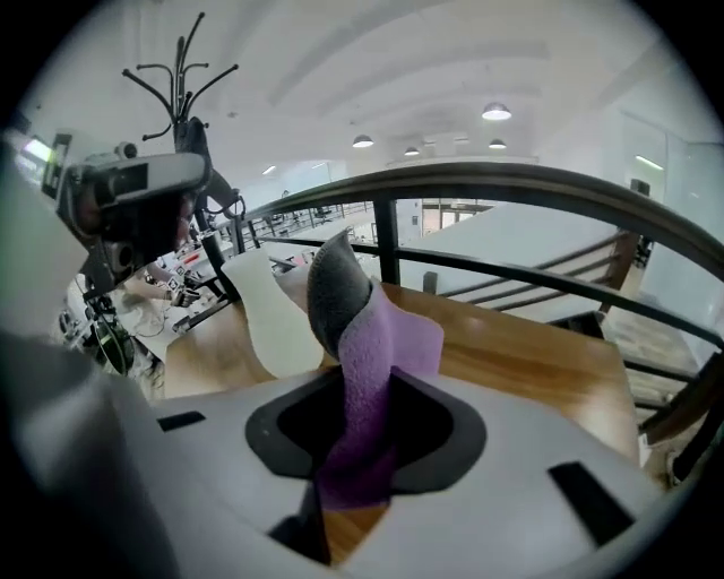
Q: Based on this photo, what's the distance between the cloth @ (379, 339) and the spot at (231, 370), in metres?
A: 0.371 metres
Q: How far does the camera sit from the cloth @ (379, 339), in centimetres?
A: 9.5 centimetres
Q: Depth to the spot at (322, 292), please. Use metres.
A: 0.097 metres
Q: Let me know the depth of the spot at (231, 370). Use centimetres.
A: 27.8 centimetres
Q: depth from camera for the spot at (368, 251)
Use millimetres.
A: 605 millimetres
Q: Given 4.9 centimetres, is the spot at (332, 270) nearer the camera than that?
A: nope
